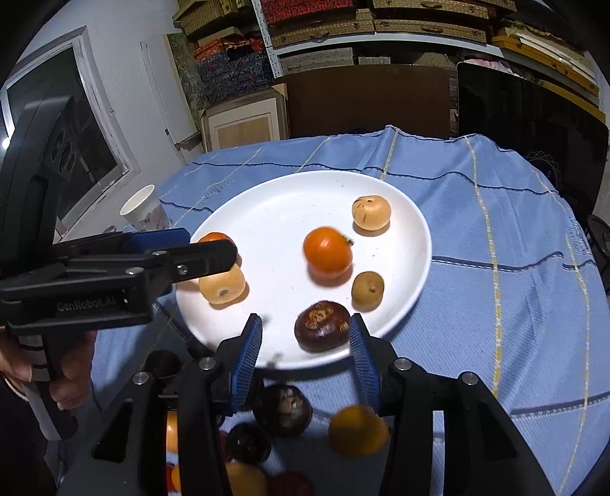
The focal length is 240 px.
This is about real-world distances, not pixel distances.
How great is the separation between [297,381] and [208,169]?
52.5 cm

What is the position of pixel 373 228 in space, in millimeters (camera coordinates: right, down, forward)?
(68, -32, 230)

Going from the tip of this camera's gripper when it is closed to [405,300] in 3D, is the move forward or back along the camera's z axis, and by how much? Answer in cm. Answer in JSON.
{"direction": "forward", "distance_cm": 2.4}

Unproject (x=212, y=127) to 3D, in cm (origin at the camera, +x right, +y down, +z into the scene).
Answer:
(-60.9, -85.7, 125.4)

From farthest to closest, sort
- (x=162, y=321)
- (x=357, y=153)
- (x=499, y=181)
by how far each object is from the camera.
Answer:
(x=357, y=153), (x=499, y=181), (x=162, y=321)

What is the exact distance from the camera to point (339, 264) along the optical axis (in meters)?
0.189

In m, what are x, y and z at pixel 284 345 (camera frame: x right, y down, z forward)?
(-0.017, 0.066, 0.172)

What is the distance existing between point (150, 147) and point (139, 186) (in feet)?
0.800

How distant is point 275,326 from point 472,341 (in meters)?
0.167

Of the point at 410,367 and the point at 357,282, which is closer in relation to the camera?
the point at 410,367

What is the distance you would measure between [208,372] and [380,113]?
3.959ft

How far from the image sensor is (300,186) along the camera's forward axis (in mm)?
307

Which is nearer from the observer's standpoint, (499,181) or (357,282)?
(357,282)

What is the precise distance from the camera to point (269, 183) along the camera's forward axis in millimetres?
308

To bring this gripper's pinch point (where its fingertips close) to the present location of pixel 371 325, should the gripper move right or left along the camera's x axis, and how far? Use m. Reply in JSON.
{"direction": "right", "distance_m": 0.045}

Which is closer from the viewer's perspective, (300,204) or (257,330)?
(257,330)

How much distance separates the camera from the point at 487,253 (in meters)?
0.197

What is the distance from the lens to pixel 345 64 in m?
0.853

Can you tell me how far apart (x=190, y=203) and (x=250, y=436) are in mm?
406

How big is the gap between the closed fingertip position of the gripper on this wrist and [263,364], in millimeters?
45

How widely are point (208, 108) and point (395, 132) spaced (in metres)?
1.381

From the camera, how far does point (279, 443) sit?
132 millimetres

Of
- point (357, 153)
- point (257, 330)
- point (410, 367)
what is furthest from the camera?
point (357, 153)

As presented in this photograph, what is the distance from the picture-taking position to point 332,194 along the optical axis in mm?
297

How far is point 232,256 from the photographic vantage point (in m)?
0.129

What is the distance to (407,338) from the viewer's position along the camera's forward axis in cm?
16.7

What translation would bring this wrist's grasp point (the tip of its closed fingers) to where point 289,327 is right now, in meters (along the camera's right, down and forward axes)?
(-0.015, 0.019, 0.058)
